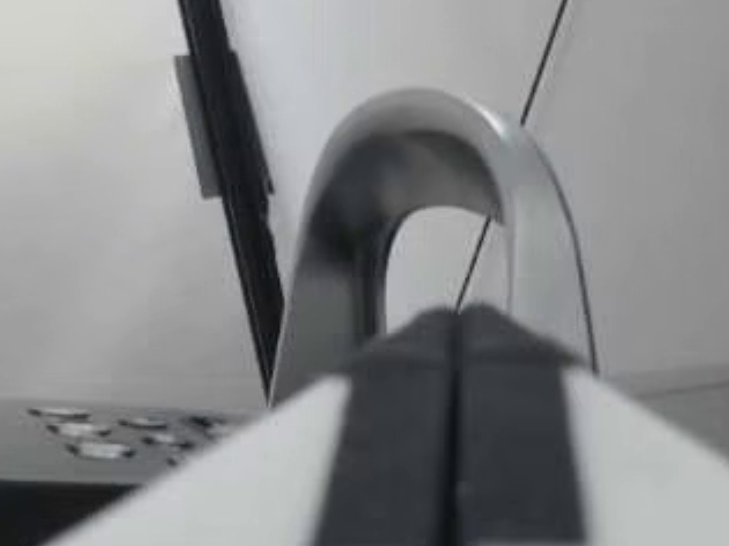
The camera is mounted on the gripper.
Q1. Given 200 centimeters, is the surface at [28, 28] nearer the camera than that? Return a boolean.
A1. true

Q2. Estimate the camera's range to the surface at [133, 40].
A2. about 90.9 centimeters

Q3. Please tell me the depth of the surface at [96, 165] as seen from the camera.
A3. about 91.9 centimeters

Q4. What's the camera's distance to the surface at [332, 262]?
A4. about 32.3 centimeters

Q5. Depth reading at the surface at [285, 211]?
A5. about 87.7 centimeters

